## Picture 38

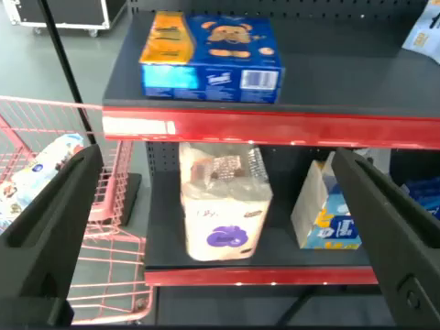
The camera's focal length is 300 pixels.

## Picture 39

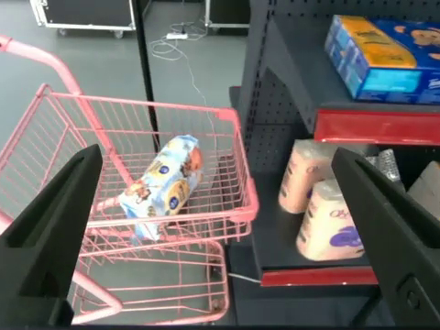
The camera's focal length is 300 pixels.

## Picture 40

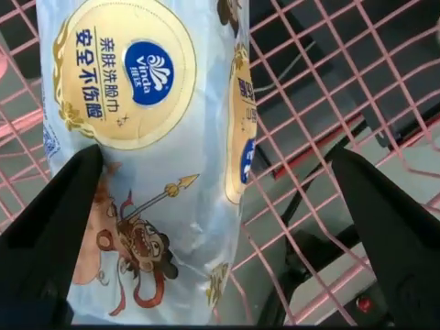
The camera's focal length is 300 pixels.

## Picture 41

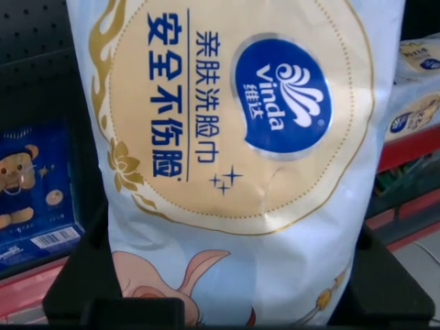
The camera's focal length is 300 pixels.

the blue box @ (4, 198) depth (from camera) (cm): 29
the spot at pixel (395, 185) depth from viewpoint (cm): 82
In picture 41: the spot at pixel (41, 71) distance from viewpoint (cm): 46
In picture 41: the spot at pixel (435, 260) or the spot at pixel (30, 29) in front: spot at pixel (30, 29)
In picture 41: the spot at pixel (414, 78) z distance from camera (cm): 32
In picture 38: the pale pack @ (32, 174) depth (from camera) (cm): 59
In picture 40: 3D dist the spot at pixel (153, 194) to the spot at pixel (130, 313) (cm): 5
